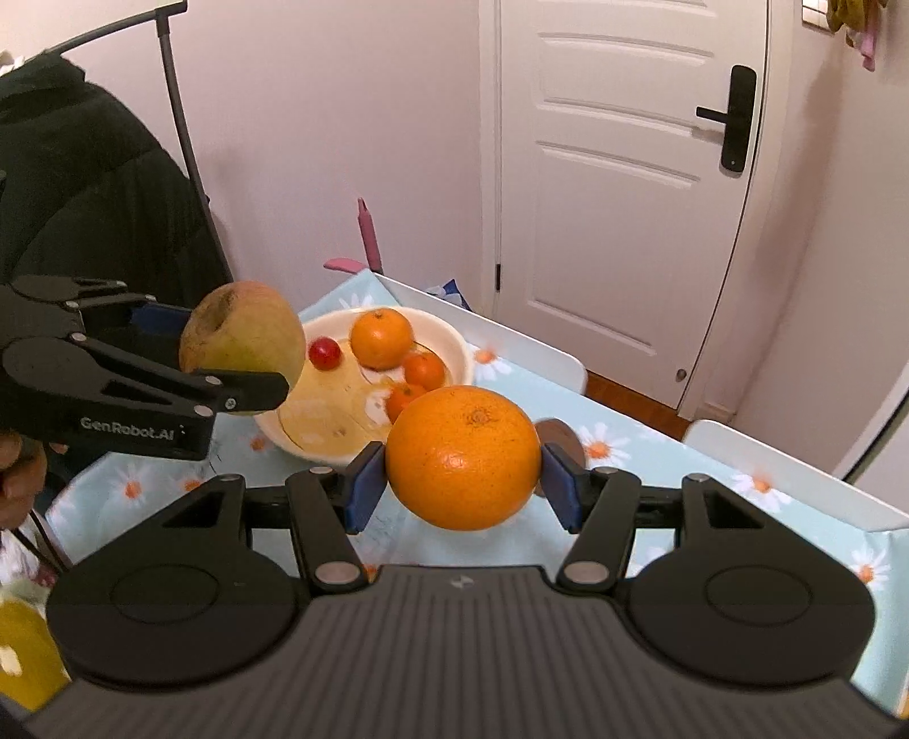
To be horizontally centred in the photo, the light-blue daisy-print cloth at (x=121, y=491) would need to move right.
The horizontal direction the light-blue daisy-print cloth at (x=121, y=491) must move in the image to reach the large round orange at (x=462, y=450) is right.
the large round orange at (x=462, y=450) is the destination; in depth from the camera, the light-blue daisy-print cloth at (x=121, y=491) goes closer
